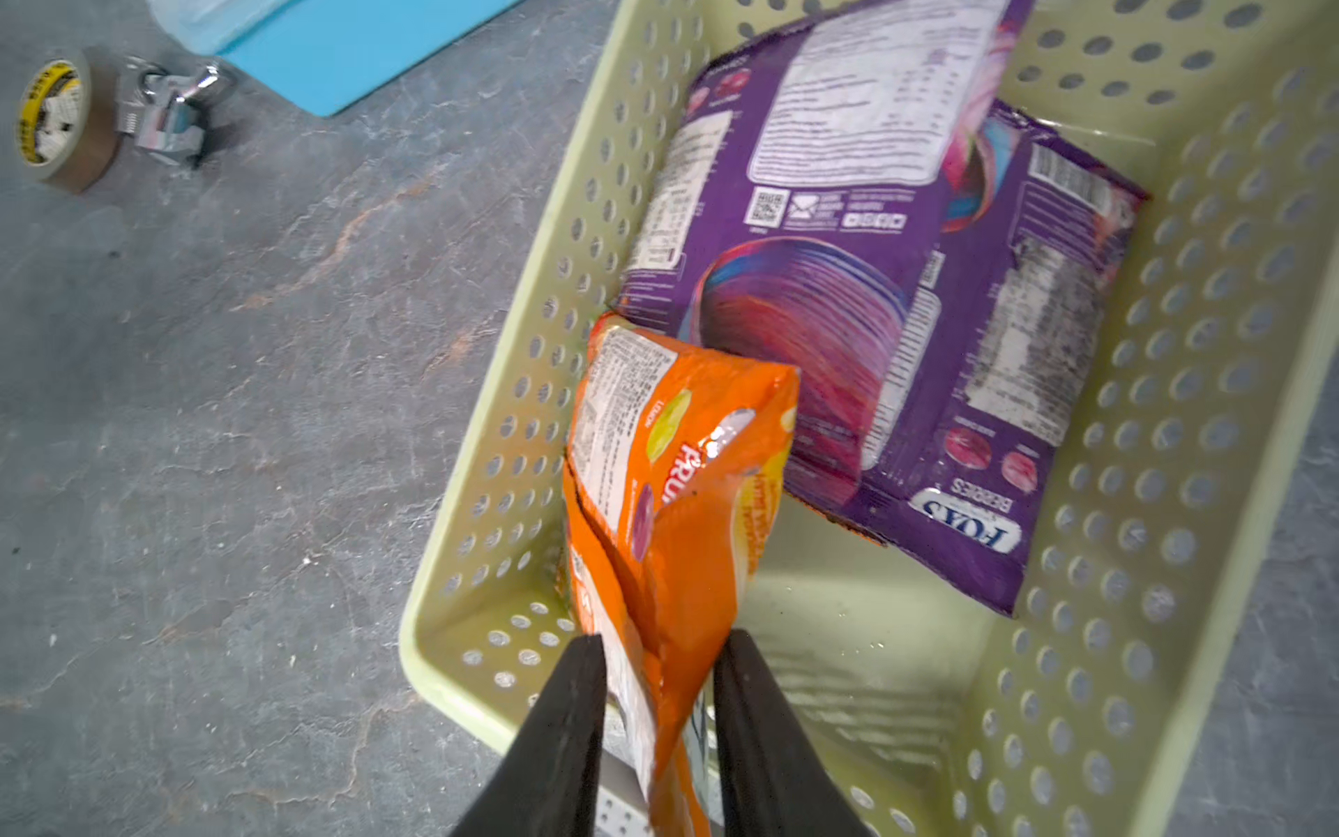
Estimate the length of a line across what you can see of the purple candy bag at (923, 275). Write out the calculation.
Physical size: about 17.2 cm
Edge pixels: (655, 191), (1095, 330)
Size in pixels = sqrt((1095 - 655)^2 + (330 - 191)^2) = 461 px
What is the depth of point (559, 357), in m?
0.19
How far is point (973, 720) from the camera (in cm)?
17.9
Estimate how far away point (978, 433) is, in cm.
16.5
